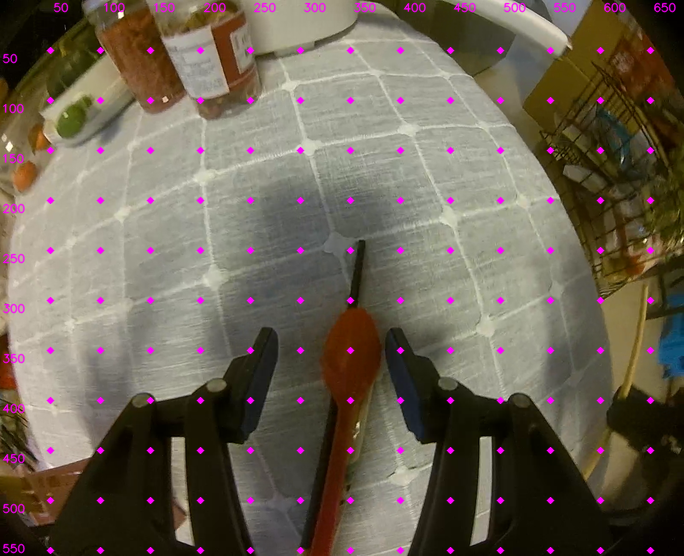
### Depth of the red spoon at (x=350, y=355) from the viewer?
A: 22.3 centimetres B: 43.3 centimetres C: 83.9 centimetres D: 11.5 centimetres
D

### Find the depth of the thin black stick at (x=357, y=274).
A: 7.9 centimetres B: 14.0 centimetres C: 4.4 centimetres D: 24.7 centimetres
B

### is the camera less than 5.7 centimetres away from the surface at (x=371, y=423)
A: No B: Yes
A

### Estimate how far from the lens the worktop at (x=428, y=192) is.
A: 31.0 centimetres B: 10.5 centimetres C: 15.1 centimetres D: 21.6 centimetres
C

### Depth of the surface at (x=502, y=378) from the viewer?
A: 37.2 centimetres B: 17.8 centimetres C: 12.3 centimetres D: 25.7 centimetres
C

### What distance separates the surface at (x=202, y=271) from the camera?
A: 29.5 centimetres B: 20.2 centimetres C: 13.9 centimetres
C

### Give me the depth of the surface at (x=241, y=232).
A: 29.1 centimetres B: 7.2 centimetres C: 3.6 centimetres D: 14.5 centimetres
D

